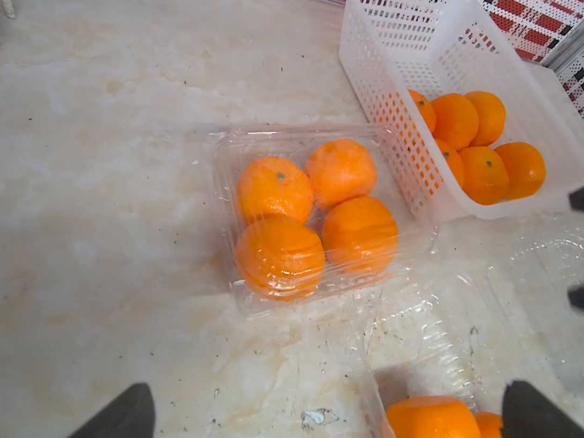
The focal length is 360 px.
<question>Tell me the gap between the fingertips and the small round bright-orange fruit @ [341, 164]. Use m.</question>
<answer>0.268</answer>
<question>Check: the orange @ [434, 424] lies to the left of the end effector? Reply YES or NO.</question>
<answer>NO</answer>
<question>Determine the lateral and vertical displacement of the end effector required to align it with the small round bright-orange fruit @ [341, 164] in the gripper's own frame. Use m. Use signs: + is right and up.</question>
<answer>[0.014, -0.042]</answer>
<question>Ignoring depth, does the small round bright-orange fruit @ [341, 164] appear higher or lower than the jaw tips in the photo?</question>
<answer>higher</answer>
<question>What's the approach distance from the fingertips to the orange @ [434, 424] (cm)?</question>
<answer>10.4</answer>
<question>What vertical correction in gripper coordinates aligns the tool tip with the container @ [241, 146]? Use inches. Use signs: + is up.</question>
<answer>-1.6</answer>
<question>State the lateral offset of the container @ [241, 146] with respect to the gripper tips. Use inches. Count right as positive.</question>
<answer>-3.6</answer>
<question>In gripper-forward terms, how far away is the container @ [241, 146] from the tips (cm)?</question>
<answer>31.3</answer>
